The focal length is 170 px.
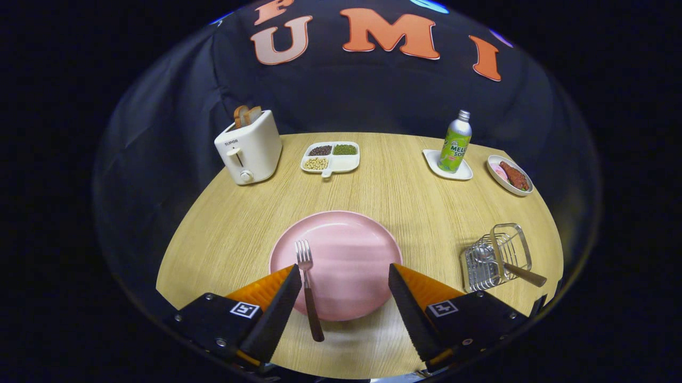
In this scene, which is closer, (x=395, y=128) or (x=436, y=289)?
(x=436, y=289)

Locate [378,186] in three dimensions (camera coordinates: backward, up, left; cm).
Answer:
(-39.1, 3.3, -7.3)

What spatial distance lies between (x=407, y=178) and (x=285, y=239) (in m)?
0.314

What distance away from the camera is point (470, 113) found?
19.89 inches

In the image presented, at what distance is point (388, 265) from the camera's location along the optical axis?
0.244 meters

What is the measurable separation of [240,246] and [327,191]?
0.751 feet

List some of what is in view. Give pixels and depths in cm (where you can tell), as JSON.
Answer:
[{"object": "light wood-grain worktop", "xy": [405, 181], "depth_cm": 39.8}, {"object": "round pink plate", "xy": [349, 250], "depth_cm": 27.1}, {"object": "dark brown handle", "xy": [308, 284], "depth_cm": 22.6}, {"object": "silver wire cutlery holder", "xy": [498, 258]}]

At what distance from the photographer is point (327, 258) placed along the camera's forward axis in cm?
26.2

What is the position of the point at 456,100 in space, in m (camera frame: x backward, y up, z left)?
(-0.483, 0.453, -0.447)

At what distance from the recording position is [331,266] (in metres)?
0.252

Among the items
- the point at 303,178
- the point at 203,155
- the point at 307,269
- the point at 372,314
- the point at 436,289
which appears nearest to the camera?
the point at 436,289

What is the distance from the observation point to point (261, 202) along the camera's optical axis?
367mm

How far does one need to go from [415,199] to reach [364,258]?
0.188 meters

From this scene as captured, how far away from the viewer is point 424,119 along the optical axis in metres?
0.593

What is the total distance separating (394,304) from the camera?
0.653 ft

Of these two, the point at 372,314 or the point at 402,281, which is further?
the point at 372,314

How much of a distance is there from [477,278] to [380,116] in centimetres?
69.4

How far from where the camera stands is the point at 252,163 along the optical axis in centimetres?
36.8
